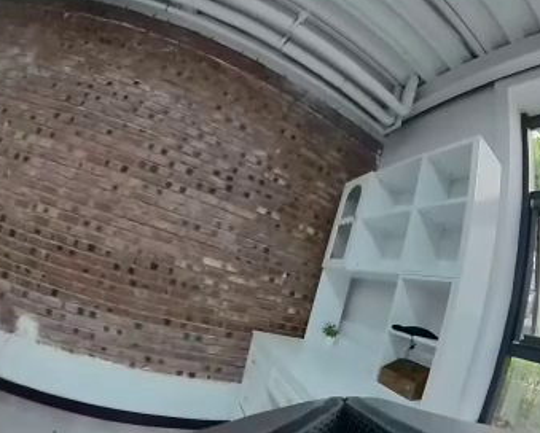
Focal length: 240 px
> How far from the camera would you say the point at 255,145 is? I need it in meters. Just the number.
1.66
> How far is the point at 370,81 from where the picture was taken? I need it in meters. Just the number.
1.49
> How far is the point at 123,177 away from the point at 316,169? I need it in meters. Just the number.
1.23
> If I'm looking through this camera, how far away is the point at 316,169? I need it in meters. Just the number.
1.78
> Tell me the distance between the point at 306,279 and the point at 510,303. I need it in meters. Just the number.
1.27
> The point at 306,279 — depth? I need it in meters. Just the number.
1.63
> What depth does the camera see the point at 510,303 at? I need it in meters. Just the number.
0.74
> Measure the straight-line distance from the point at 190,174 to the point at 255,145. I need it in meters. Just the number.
0.45
